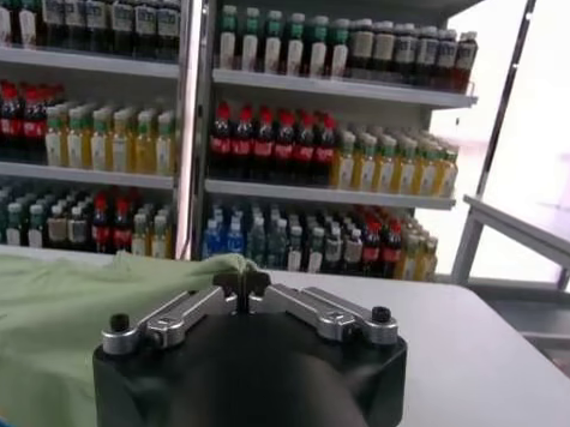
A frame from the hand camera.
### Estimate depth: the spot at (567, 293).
93.2 inches

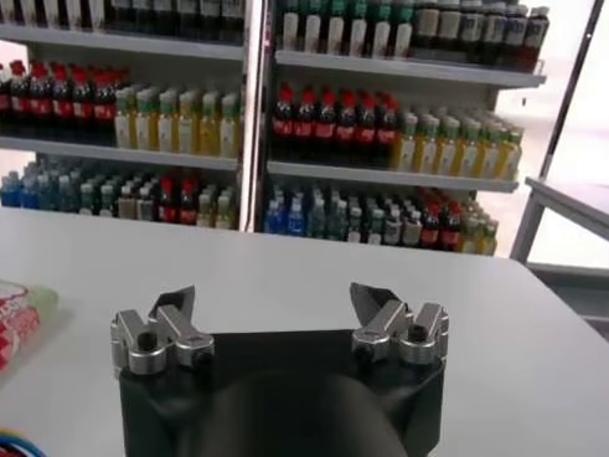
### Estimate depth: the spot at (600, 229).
40.7 inches

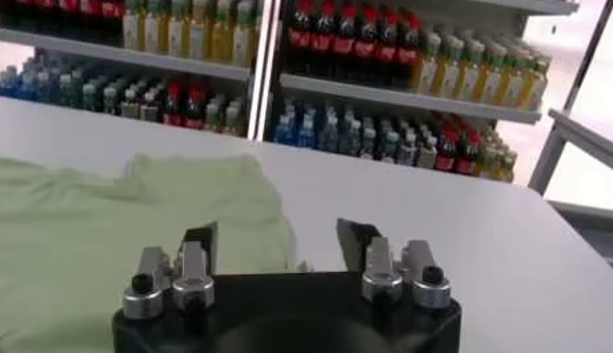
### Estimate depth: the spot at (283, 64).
56.2 inches

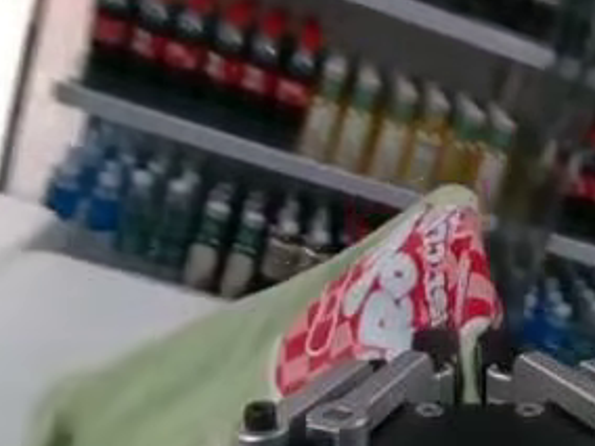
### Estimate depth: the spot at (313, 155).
54.9 inches

